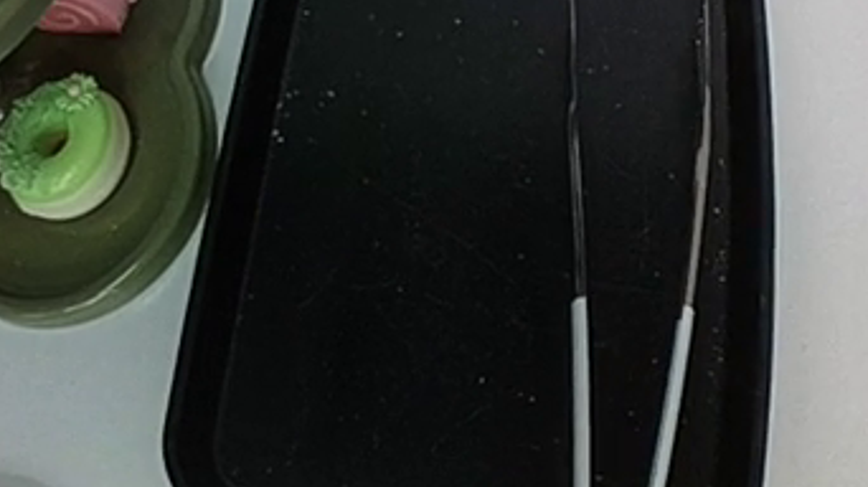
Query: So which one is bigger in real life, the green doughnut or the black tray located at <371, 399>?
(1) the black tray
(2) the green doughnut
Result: 1
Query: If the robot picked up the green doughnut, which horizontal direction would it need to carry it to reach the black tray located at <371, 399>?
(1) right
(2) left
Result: 1
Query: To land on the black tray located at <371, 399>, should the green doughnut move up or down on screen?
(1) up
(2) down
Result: 2
